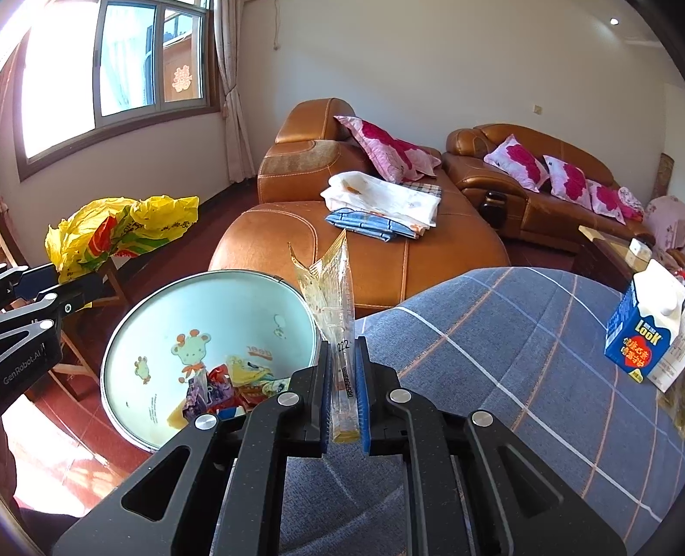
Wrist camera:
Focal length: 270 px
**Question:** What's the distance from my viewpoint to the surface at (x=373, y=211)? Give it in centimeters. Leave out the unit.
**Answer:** 81.4

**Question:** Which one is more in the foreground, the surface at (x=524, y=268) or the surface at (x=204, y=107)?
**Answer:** surface at (x=524, y=268)

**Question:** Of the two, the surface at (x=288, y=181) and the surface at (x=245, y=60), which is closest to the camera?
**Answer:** surface at (x=288, y=181)

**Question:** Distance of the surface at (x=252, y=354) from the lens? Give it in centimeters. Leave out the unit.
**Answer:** 35.2

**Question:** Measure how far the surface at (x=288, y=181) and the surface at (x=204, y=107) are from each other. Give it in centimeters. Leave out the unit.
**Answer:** 157.5

